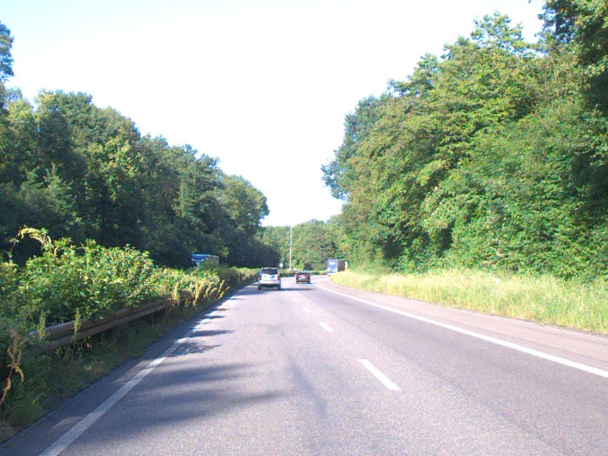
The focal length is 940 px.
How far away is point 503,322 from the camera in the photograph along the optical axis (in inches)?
1119

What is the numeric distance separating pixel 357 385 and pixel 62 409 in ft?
13.7

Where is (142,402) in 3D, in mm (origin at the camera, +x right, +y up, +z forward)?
(-1856, -1918, 10659)

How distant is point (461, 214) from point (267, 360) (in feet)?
145

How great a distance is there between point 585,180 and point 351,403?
2685 centimetres

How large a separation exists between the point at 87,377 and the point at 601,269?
82.1 feet

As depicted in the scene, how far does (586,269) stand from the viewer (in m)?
35.6

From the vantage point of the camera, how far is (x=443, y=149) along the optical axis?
6110 centimetres

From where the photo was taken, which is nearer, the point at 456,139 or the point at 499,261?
the point at 499,261

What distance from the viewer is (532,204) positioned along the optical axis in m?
39.6

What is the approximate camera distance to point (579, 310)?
2573 cm

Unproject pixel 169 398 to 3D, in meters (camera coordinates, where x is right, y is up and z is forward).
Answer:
(-1.60, -1.94, 11.04)

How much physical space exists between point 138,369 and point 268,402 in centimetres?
397

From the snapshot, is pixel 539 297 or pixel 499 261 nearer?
pixel 539 297

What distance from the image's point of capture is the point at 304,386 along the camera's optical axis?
12428 millimetres

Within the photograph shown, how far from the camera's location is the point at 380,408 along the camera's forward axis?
10.6 m

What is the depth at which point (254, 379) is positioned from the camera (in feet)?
43.3

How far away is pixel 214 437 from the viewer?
8.62 m

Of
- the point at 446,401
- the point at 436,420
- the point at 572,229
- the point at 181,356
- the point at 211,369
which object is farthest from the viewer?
the point at 572,229

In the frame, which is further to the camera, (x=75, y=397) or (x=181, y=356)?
(x=181, y=356)

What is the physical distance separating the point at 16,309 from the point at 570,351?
36.5 feet

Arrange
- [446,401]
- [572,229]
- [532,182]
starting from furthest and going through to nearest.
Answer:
[532,182] > [572,229] > [446,401]

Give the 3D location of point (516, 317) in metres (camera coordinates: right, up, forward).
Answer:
(7.11, -2.86, 31.40)
